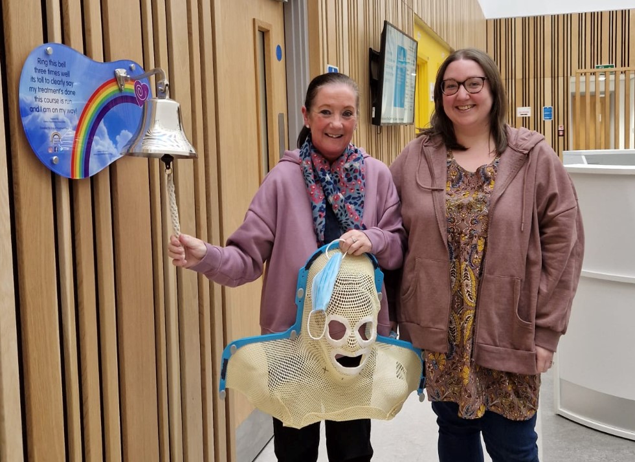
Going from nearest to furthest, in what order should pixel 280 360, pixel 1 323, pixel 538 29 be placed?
pixel 1 323 < pixel 280 360 < pixel 538 29

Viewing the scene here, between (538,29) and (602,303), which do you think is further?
(538,29)

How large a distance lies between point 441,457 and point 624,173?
1772 millimetres

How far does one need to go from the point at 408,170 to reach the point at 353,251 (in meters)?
0.44

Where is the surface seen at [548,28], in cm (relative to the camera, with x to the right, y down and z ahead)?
(438, -385, 1206)

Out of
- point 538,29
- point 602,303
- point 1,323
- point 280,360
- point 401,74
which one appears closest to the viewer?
point 1,323

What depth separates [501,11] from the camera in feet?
40.6

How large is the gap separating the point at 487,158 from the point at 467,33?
9.26 m

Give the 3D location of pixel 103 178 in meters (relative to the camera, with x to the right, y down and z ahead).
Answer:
(-0.62, -0.15, 1.84)

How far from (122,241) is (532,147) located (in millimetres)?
1288

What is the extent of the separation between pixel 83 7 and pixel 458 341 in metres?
1.49

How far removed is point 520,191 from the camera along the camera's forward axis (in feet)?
6.34

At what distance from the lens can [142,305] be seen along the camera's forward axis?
2.07 meters

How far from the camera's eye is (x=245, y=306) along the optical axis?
3.26 meters

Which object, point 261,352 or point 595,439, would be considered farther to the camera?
point 595,439

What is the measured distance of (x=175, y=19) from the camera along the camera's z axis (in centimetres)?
222

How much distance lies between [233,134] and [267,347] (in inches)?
57.0

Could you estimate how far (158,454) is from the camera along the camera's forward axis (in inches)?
87.0

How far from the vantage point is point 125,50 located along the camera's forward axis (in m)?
1.96

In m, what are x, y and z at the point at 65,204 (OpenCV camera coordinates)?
(-0.67, -0.07, 1.69)

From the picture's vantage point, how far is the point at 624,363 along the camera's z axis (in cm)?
324

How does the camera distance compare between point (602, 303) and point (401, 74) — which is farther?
point (401, 74)

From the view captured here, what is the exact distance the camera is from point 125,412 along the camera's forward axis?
200 cm
